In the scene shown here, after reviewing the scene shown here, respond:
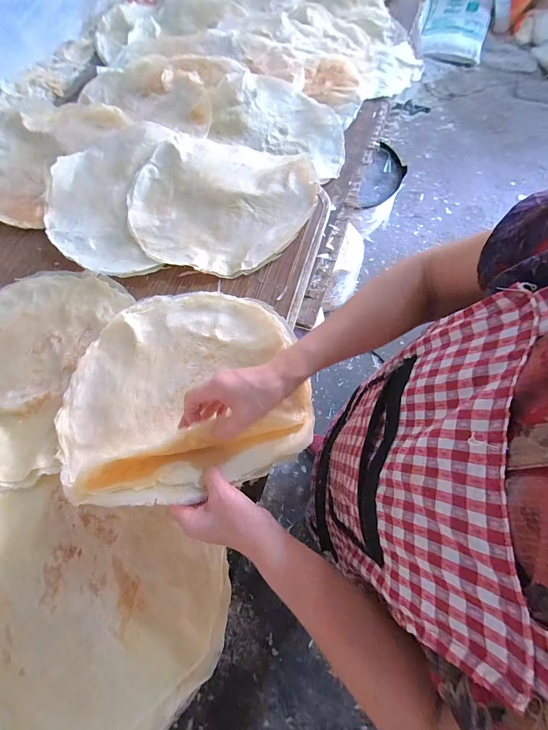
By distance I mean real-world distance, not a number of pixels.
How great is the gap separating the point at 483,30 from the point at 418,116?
0.567 meters

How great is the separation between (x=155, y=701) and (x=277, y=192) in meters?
0.765

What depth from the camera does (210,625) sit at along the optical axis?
378mm

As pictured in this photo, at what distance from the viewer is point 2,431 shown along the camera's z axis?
0.459m

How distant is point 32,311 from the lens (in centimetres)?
52.6

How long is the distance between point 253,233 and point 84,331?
1.107 ft

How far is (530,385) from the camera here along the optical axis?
171 mm

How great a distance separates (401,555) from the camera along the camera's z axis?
9.06 inches

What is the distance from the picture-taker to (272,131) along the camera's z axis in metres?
0.687

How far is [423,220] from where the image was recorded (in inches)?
63.76

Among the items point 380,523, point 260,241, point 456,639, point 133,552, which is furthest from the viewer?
point 260,241

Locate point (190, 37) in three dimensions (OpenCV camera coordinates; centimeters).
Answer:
(-21.4, -83.7, 78.8)

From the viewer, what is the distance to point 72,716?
0.350 m

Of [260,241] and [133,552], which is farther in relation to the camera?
[260,241]

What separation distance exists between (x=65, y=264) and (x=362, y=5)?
3.298ft

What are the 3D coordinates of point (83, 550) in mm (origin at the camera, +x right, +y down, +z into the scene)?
(-249, 243, 404)

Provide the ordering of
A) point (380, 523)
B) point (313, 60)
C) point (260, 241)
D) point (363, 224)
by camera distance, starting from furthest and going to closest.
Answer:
point (363, 224) > point (313, 60) > point (260, 241) > point (380, 523)

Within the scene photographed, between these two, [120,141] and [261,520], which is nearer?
[261,520]

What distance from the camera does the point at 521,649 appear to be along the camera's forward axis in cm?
15.3

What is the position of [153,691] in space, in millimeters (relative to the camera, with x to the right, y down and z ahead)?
(-141, 383, 360)

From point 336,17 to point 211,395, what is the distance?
1073 mm

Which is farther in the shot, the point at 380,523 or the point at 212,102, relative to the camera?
the point at 212,102

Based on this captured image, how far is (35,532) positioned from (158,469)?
22.8 cm
